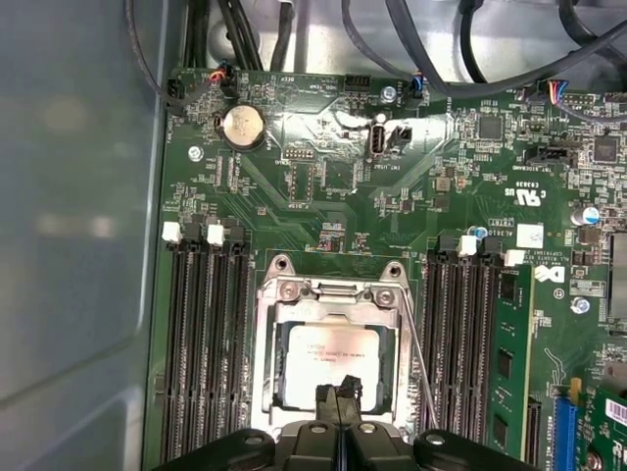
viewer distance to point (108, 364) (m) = 0.160
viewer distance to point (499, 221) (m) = 0.194
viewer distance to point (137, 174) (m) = 0.176
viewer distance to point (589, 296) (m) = 0.192
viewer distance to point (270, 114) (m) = 0.196
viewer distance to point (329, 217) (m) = 0.194
